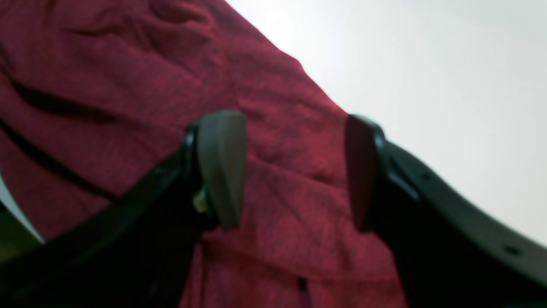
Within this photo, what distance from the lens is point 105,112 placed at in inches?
6.86

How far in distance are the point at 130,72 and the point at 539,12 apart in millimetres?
303

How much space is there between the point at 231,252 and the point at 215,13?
0.155 metres

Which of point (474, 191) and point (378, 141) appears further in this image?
point (474, 191)

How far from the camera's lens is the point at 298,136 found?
17.7 centimetres

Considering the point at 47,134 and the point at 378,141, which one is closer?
the point at 378,141

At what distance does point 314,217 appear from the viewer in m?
0.161

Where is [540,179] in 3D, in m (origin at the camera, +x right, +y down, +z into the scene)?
(0.182, 0.017, 0.176)

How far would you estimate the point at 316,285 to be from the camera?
0.513 ft

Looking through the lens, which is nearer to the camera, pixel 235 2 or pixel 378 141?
pixel 378 141

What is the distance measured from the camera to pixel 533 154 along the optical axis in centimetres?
17.9

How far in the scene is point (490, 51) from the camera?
7.63 inches

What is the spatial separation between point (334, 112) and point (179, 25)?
0.376 feet

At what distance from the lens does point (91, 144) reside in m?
0.171

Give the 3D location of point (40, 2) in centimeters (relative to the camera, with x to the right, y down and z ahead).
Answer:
(-15.2, -9.9, 19.4)

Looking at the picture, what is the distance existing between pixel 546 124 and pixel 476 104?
54mm

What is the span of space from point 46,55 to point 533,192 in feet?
1.076

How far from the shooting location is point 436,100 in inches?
7.31

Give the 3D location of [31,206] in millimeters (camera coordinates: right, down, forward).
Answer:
(-136, 29, 167)

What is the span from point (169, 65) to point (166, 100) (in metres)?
0.023

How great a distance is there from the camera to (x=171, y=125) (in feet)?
0.557
